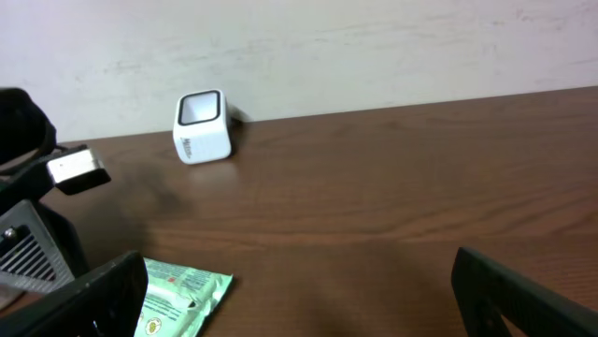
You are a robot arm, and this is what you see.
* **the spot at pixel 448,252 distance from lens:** 282 mm
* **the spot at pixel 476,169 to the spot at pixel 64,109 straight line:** 781 mm
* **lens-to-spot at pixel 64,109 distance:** 645 mm
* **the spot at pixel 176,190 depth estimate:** 445 mm
